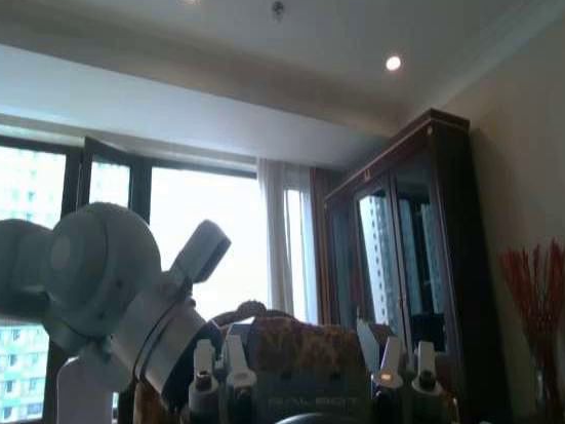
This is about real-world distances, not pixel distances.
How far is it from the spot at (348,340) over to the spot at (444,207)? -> Best guess: 0.75 m.
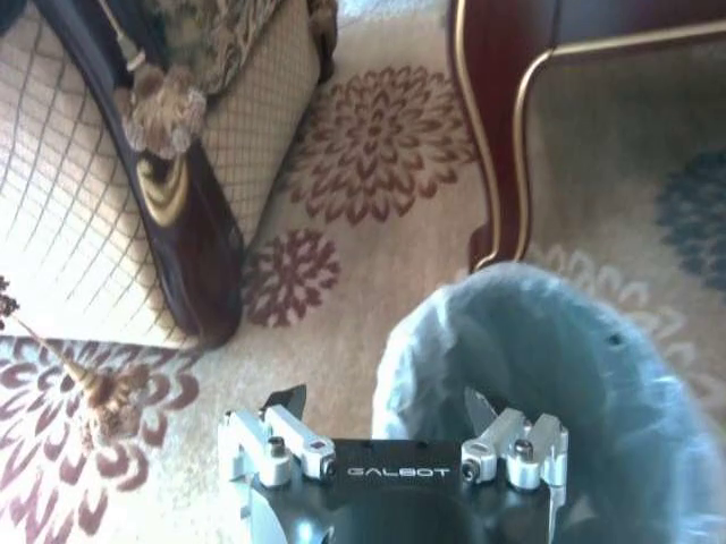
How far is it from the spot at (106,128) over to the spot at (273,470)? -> Best guess: 0.48 m.
